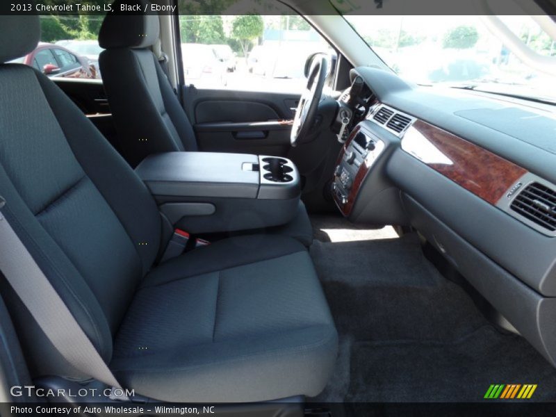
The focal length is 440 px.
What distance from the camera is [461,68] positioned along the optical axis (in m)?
1.88

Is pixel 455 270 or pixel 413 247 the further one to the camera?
pixel 413 247

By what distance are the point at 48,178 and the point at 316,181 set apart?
174cm

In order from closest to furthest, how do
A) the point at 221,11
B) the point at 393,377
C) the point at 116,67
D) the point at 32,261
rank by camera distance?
1. the point at 32,261
2. the point at 393,377
3. the point at 116,67
4. the point at 221,11

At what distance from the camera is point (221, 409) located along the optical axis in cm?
95

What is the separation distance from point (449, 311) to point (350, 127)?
37.7 inches

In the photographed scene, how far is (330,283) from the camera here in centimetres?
172

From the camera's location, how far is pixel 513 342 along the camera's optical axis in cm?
151

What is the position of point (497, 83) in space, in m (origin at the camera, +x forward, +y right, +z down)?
(1.75, 0.87, -0.50)

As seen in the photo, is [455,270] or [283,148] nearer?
[455,270]

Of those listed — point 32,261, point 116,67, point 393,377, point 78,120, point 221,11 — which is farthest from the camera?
point 221,11

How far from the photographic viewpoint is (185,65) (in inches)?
107

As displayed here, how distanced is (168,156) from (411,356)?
119cm

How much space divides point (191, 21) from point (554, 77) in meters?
1.91

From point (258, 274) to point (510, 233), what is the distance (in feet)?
2.14

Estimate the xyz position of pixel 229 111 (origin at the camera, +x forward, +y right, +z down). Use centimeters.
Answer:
(271, -30, -60)

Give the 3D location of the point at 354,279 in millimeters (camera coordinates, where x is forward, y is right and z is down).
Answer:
(1738, 301, 282)

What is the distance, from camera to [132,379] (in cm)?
91

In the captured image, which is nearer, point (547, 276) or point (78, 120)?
point (547, 276)

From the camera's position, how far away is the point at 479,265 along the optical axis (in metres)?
1.10

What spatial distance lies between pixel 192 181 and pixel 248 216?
23 centimetres

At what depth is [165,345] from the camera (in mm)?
987

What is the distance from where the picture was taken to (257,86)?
8.99 feet
